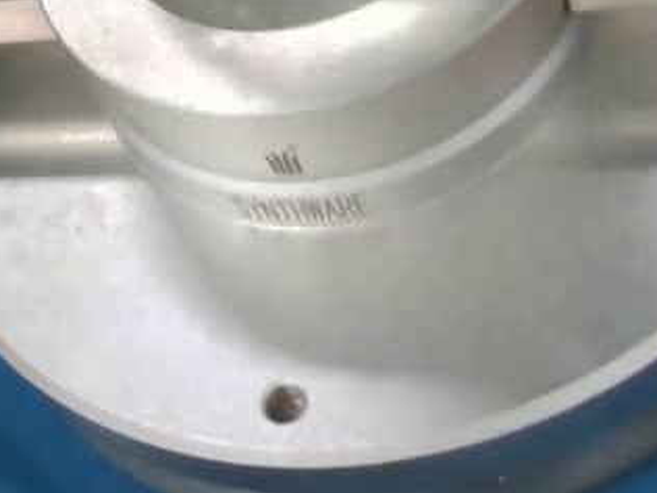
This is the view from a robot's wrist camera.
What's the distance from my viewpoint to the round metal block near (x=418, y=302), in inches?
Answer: 6.6 in
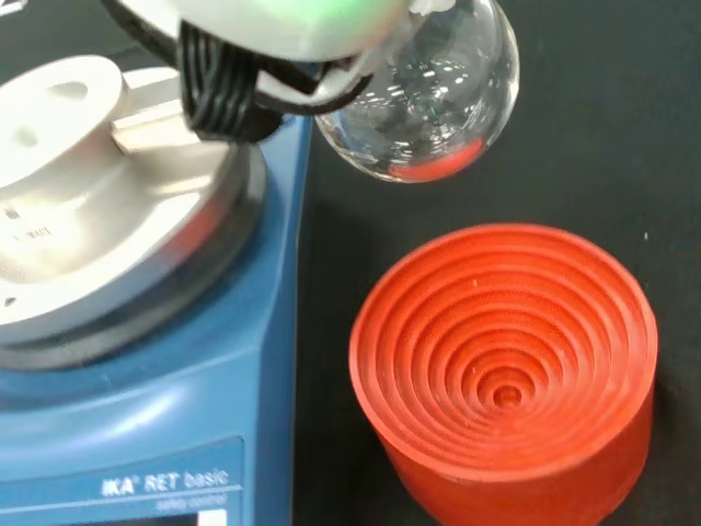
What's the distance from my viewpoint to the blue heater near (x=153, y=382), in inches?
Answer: 8.9 in
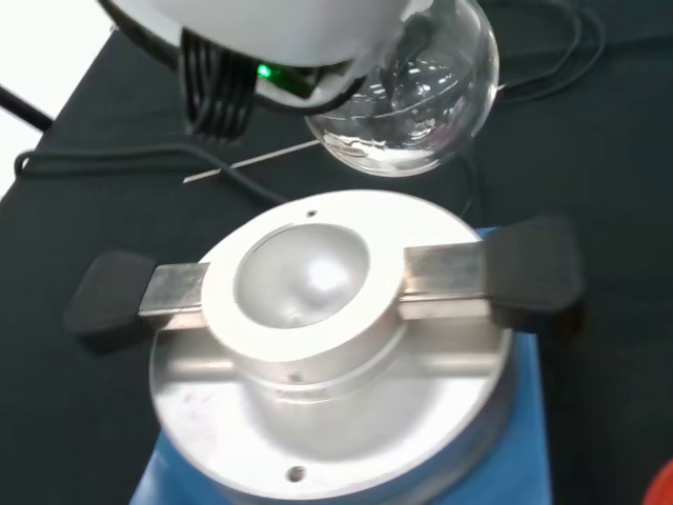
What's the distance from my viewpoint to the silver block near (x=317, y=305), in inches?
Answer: 9.3 in
